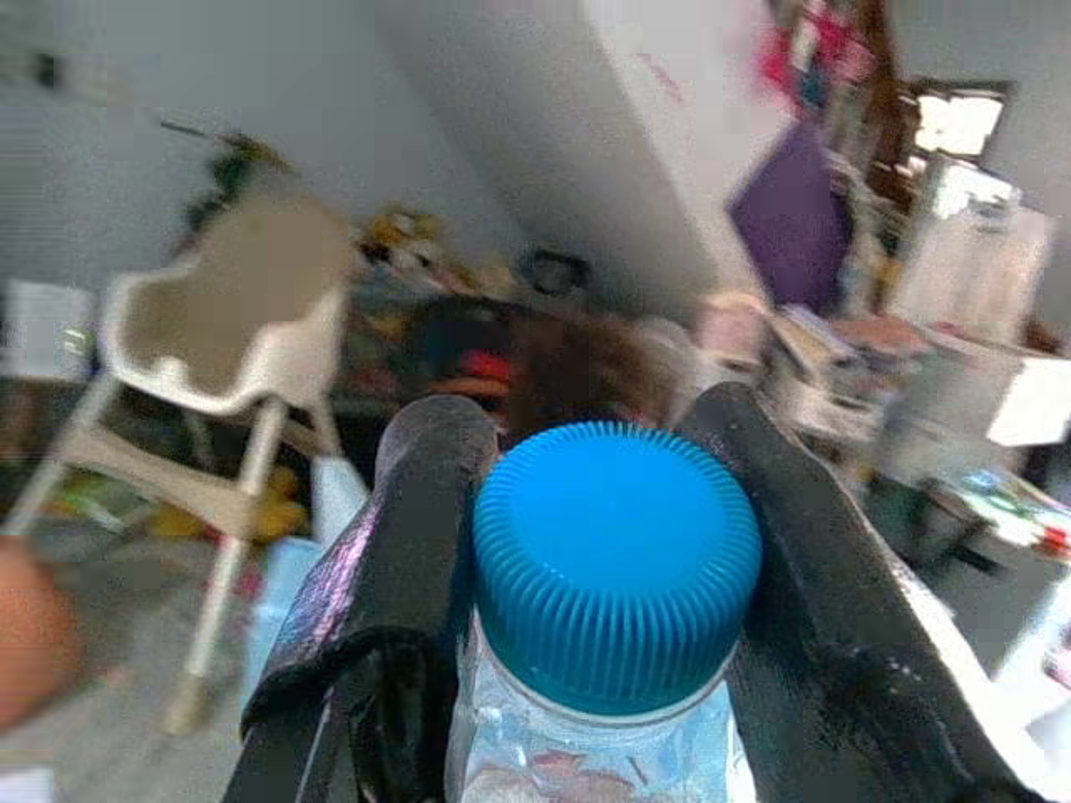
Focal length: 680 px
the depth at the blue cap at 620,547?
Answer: 65 millimeters.
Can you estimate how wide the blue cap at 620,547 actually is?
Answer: 27 millimeters.
